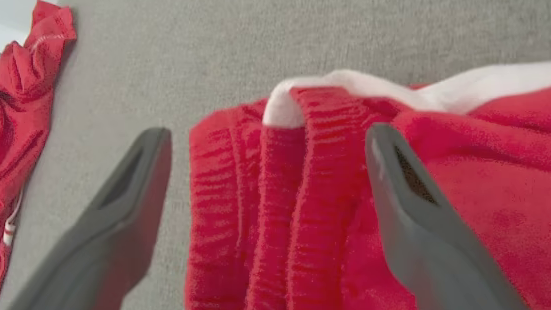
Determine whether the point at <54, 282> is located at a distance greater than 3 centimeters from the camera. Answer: yes
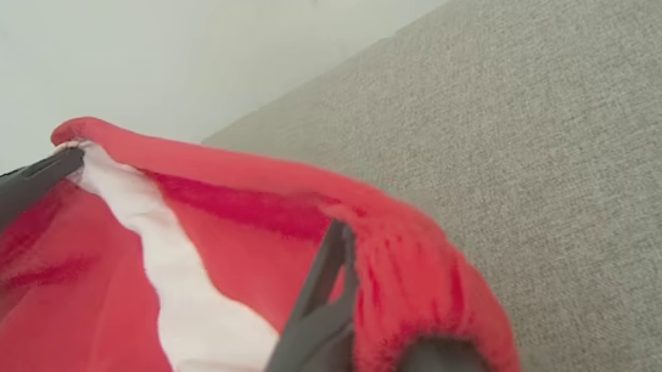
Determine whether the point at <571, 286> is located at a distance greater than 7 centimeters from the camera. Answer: yes
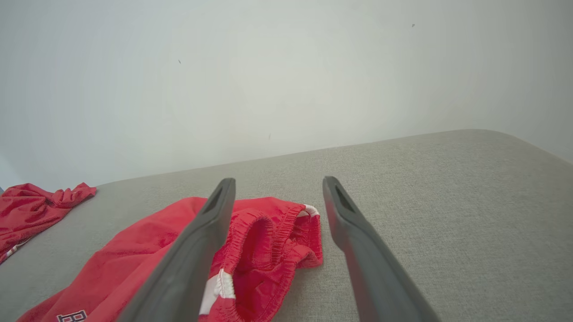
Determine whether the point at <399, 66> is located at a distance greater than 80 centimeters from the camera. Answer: no
